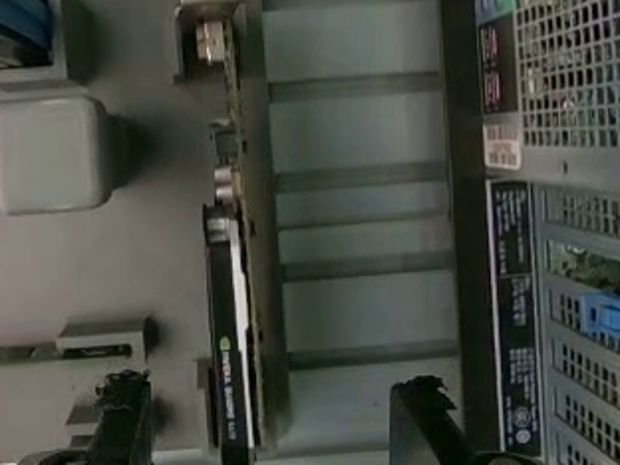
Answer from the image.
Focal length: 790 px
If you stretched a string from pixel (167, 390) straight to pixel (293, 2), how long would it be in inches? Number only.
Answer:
7
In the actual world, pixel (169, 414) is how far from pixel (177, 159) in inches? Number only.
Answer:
4
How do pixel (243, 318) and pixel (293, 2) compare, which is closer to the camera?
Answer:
pixel (243, 318)
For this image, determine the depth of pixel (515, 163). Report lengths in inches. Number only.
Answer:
12
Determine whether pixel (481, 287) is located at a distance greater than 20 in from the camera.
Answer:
No
